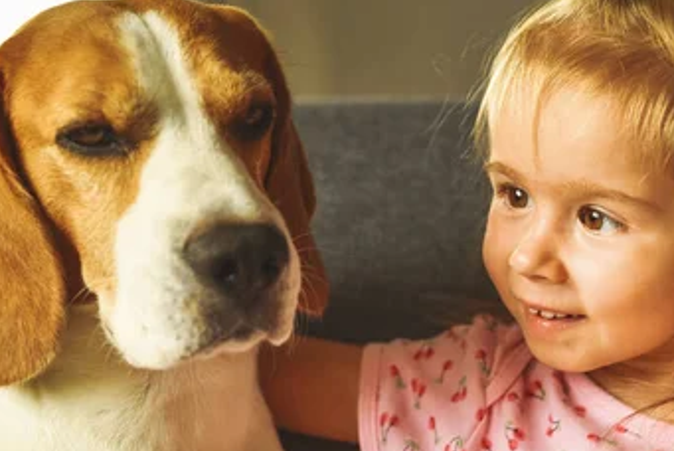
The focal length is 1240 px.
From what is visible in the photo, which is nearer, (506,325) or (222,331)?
(222,331)

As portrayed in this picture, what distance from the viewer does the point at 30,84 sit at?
3.76 ft

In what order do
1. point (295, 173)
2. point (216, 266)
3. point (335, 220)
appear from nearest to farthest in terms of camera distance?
1. point (216, 266)
2. point (295, 173)
3. point (335, 220)

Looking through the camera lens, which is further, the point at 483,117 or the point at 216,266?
the point at 483,117

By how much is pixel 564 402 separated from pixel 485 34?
285 cm

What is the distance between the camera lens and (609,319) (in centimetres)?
122

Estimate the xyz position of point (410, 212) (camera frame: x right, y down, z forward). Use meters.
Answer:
(0.09, -0.02, 1.55)

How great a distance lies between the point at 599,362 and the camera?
1.25 meters

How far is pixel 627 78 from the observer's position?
1.19 meters

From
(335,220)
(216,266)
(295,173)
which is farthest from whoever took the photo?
(335,220)

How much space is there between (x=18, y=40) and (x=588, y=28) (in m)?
0.55

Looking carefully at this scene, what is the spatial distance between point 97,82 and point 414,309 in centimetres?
55

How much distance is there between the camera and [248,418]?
1241mm

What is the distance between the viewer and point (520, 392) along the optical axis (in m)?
1.36

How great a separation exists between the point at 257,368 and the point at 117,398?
0.76 ft

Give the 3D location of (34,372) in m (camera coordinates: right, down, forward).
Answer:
(-0.27, 0.13, 1.12)

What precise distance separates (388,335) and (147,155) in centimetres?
49

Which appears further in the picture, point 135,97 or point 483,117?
point 483,117

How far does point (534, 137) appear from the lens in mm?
1223

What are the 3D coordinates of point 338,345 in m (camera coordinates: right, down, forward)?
(0.00, 0.14, 1.43)

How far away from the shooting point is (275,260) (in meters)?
1.07

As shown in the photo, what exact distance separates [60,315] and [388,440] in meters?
0.41

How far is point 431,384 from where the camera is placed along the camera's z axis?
138 cm
